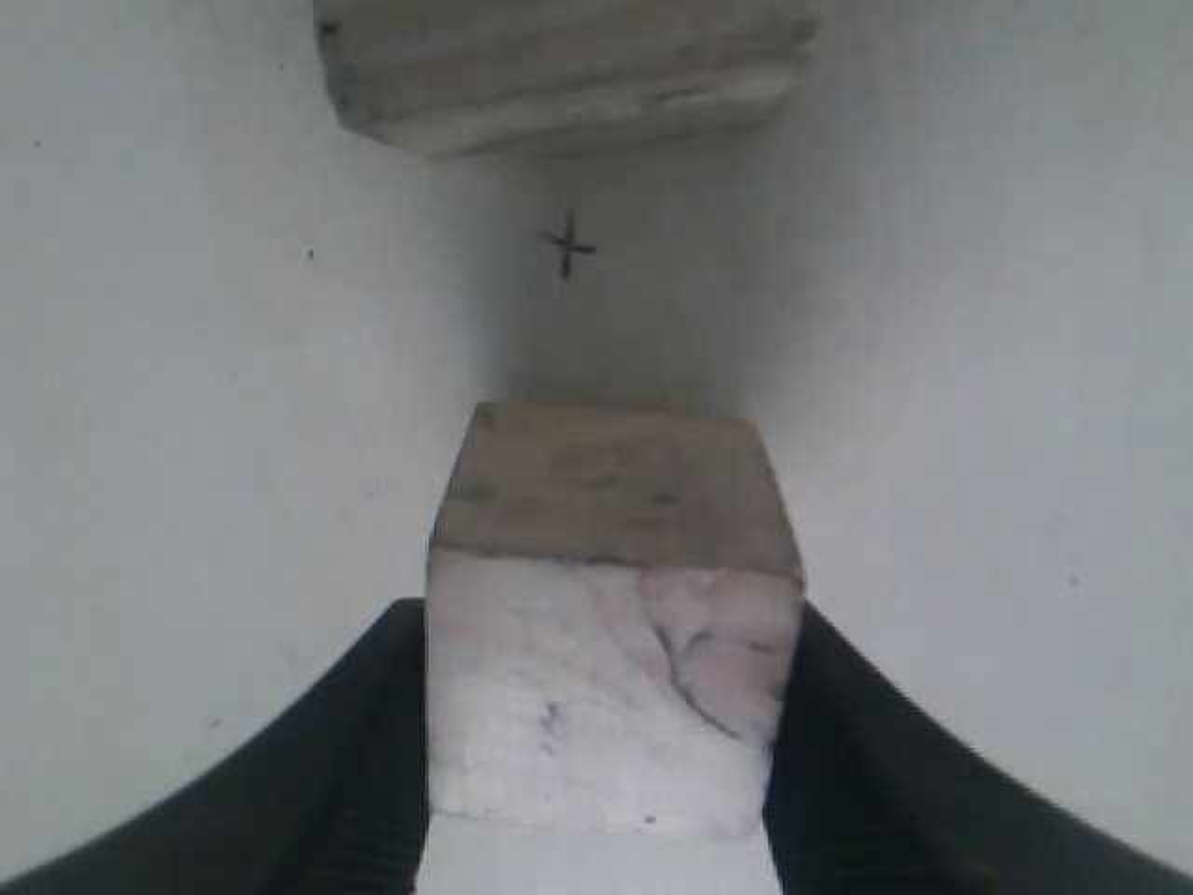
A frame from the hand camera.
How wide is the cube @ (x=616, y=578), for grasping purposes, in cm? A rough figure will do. around 4 cm
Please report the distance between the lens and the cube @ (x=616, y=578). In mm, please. around 94 mm
